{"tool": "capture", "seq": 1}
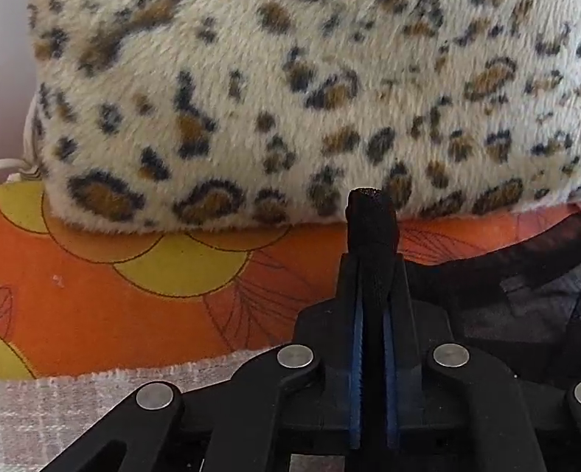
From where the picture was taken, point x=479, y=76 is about 6.2 inches away.
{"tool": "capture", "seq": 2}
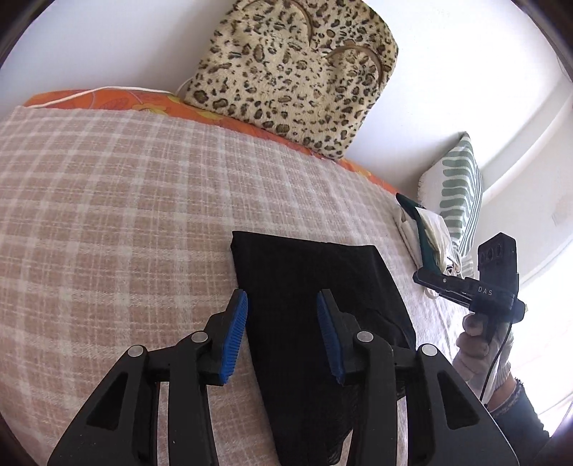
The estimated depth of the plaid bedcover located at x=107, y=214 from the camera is 5.8 inches.
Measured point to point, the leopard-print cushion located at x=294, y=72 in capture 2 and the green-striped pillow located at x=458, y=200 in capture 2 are 30.9 inches apart.
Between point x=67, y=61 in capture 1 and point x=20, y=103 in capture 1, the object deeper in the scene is point x=20, y=103 in capture 1.
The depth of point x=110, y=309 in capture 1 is 6.2 inches.
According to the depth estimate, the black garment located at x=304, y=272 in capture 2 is 8.8 inches from the camera.
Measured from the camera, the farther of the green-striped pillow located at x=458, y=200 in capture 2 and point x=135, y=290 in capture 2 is the green-striped pillow located at x=458, y=200 in capture 2.
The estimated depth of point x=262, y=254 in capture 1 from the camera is 7.2 inches.
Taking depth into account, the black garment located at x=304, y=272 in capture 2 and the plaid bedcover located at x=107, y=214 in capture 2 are 7.9 inches apart.
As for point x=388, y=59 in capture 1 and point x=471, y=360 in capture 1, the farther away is point x=388, y=59 in capture 1.
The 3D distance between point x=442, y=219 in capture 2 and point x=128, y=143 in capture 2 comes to 30.1 inches.
